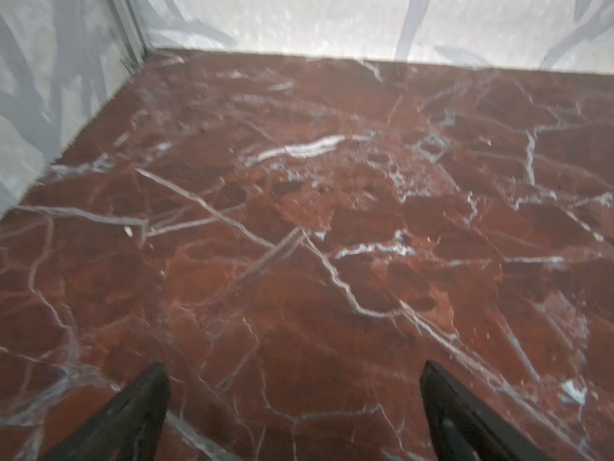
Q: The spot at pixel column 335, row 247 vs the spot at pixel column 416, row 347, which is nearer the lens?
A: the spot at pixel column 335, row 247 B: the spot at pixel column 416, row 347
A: B
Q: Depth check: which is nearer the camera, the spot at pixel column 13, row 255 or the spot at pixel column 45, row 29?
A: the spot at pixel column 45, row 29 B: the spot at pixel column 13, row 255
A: B
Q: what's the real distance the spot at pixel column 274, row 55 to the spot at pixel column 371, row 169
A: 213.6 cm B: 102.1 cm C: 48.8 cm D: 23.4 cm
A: D
